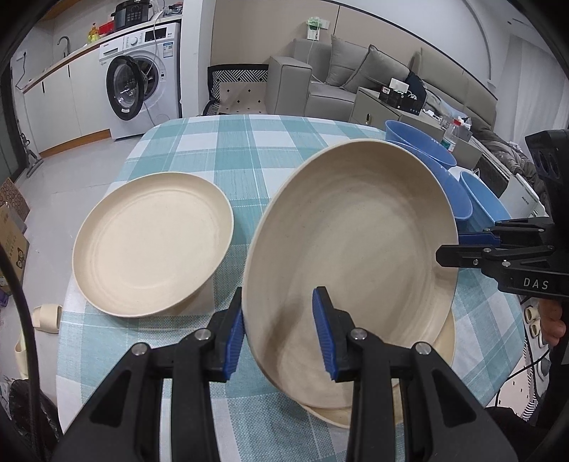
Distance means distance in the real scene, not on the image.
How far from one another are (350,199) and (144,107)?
164.8cm

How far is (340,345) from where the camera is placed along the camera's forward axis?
0.241 feet

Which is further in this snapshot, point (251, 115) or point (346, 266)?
point (251, 115)

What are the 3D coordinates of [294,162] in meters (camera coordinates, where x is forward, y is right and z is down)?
(0.355, 0.020, -0.125)

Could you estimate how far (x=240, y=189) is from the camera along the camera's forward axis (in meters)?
0.29

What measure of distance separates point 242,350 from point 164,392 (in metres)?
0.08

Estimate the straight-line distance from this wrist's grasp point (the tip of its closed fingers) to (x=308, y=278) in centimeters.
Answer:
1.9

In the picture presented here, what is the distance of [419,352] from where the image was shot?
6.2 cm

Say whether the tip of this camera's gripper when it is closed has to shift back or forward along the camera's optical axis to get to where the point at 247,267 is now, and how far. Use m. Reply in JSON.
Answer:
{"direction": "back", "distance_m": 0.028}

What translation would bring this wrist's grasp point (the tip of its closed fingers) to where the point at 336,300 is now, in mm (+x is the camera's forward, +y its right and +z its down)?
(12, 37, 10)

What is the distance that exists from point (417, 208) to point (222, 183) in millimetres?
248

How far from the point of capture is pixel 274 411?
13.1cm

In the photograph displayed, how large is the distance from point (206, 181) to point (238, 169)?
0.270 feet

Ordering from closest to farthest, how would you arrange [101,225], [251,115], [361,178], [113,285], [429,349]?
[429,349]
[361,178]
[113,285]
[101,225]
[251,115]

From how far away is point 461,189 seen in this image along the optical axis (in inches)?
9.38

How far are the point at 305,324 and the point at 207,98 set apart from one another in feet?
6.46

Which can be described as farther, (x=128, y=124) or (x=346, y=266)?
(x=128, y=124)

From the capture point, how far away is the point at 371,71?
113.8 cm

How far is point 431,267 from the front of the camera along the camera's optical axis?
16.9 centimetres

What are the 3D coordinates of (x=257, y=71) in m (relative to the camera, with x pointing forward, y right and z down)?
(1.506, -0.222, -1.444)

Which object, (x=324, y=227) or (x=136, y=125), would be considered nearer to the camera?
(x=324, y=227)

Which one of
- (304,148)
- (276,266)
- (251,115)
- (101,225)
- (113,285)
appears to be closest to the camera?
(276,266)

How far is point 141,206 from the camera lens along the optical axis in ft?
0.78

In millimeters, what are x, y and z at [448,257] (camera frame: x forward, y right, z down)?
(143, 137, 17)

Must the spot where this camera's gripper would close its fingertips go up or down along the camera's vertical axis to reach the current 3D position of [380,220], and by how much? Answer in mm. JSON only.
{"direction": "up", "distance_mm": 47}

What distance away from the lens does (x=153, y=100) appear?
3.566 ft

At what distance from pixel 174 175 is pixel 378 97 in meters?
0.93
